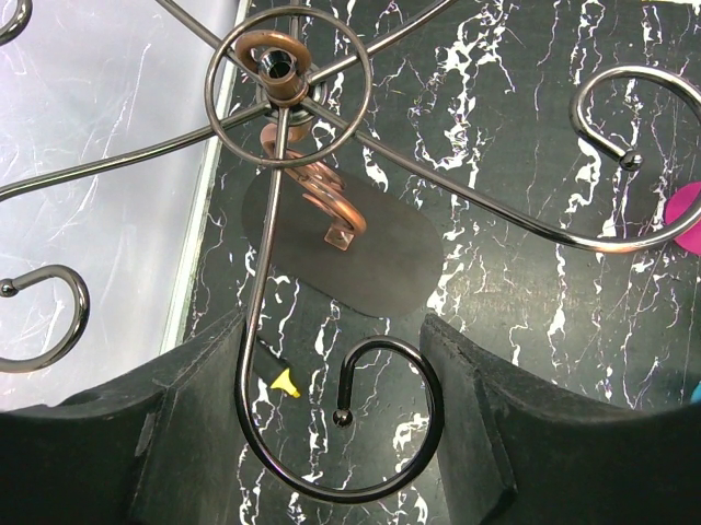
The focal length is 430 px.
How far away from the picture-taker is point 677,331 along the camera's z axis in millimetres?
419

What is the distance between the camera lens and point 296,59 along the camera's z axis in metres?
0.125

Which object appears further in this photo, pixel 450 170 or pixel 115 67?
pixel 450 170

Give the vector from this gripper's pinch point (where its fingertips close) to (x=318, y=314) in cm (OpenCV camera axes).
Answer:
(-2.4, 3.3, 30.3)

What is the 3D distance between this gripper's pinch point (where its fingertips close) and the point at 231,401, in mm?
49

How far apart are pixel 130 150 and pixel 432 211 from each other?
296 mm

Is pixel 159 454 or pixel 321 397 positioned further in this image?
pixel 321 397

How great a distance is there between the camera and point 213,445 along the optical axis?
3.75 inches

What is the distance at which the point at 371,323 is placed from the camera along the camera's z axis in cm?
44.7

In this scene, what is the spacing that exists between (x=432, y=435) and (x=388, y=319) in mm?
330

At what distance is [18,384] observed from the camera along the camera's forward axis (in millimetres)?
308

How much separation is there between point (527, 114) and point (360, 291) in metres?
0.258

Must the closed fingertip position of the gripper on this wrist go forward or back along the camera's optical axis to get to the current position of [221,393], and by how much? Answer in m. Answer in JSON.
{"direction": "back", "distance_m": 0.047}

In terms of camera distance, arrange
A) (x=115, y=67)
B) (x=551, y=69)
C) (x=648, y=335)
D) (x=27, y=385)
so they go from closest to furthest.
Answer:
(x=27, y=385) → (x=115, y=67) → (x=648, y=335) → (x=551, y=69)

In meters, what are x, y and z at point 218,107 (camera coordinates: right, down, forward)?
(-0.141, -0.180, 0.487)

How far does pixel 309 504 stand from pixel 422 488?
11.6cm

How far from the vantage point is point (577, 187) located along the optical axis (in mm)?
441

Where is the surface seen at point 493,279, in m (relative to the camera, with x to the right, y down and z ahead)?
(0.155, 0.014, 0.440)

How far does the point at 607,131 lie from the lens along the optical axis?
0.443 m

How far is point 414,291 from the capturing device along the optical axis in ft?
1.448

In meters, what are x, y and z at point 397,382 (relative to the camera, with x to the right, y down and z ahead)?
(0.056, 0.120, 0.439)

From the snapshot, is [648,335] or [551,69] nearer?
[648,335]

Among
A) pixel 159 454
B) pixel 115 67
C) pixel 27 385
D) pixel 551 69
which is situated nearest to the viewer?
pixel 159 454

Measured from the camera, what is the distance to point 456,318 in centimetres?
44.0

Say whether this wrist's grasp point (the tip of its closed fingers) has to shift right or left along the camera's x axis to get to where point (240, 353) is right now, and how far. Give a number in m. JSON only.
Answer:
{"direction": "left", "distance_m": 0.027}

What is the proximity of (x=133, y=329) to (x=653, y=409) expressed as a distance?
0.526 metres

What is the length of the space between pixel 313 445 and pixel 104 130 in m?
0.351
